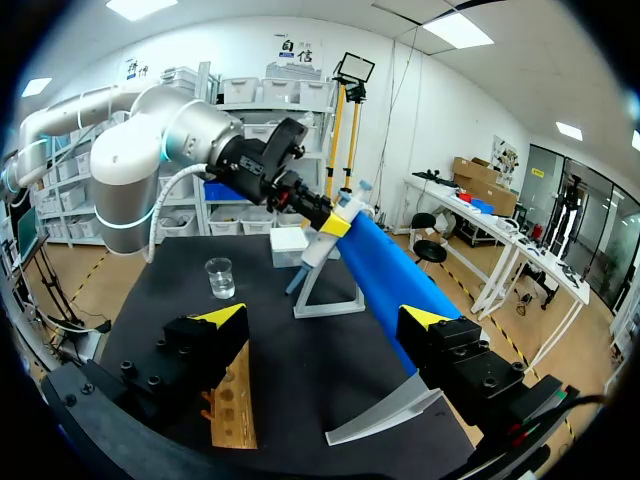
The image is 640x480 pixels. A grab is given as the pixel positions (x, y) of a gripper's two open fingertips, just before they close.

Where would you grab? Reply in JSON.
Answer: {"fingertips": [[204, 279], [237, 272]]}

